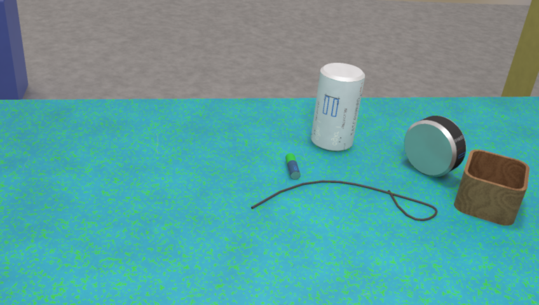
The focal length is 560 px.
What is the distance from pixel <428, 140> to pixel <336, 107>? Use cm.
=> 14
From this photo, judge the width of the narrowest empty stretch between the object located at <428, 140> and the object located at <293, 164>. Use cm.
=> 16
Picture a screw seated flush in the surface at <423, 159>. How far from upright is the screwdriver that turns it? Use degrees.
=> 90
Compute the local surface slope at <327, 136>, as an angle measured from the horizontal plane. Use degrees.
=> 90
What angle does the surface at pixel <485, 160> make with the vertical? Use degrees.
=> 0
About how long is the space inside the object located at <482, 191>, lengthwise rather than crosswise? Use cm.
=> 8
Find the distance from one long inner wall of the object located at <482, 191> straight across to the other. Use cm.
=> 7
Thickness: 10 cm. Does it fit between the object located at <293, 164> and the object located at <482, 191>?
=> Yes.
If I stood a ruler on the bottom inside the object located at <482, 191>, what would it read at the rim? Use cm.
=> 5
